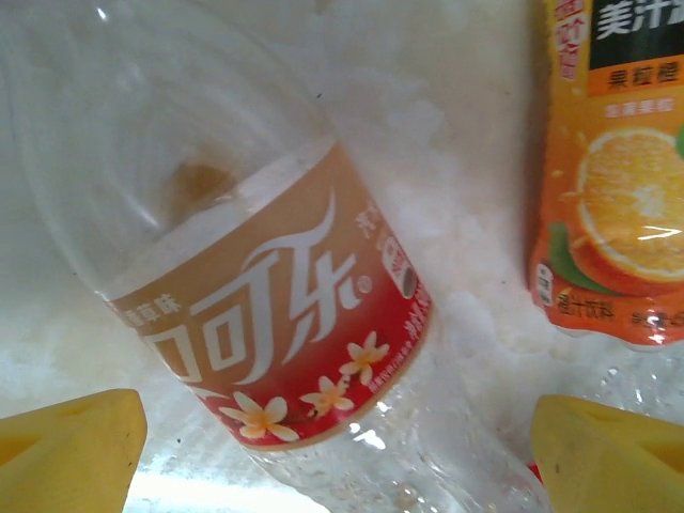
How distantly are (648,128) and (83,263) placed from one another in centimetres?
16.4

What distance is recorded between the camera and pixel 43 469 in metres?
0.06

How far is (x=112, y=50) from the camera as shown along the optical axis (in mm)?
109

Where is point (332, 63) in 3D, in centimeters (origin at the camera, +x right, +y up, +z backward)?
(-0.1, 6.1, -13.1)

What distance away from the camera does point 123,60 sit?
0.361 feet

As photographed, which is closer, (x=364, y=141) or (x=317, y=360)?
(x=317, y=360)

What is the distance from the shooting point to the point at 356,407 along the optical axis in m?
0.08

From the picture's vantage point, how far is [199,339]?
74 millimetres

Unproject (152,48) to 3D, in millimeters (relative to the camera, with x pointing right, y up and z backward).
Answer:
(-49, 57, -112)

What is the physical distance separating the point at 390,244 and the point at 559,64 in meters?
0.10

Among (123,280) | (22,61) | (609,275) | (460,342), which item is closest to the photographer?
(123,280)

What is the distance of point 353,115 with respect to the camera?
0.448 feet

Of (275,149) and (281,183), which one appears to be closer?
(281,183)

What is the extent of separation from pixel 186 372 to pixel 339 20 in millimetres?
112

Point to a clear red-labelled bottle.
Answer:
(290, 352)

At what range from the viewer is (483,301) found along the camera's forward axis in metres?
0.17

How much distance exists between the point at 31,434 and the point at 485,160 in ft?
0.51

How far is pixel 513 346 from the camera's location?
0.597 feet
